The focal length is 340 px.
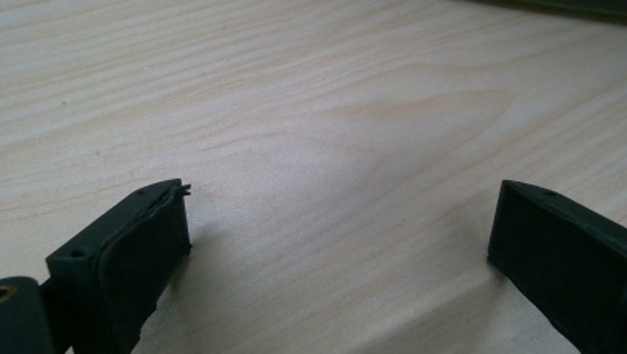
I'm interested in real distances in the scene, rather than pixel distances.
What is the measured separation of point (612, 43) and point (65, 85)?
8.66 inches

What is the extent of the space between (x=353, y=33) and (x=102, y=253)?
12.3cm

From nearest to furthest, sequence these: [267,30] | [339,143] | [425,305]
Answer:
1. [425,305]
2. [339,143]
3. [267,30]

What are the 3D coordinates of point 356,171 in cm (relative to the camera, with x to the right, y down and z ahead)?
(1.4, -0.2, 11.1)

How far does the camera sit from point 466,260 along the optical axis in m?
0.098

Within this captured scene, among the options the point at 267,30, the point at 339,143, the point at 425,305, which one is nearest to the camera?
the point at 425,305

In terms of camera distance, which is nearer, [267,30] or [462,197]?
[462,197]

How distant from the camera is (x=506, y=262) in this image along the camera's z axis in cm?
8.5

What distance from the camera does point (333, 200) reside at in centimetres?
10.6

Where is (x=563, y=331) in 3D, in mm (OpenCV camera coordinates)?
(49, 30, 65)

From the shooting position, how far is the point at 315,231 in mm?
101

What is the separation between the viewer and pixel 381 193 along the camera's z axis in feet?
0.352

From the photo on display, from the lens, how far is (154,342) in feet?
0.286

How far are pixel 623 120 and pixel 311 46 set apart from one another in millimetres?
118

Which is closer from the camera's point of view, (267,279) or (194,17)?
(267,279)

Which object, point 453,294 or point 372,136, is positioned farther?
point 372,136

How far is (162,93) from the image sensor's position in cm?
12.6

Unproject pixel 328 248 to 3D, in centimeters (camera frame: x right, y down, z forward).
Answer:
(0.5, 2.1, 9.9)

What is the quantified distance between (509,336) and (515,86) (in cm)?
9.0

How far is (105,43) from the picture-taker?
0.452 ft

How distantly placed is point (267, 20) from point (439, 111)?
0.082 m

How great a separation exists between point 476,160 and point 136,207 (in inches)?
4.05

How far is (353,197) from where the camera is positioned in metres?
0.106
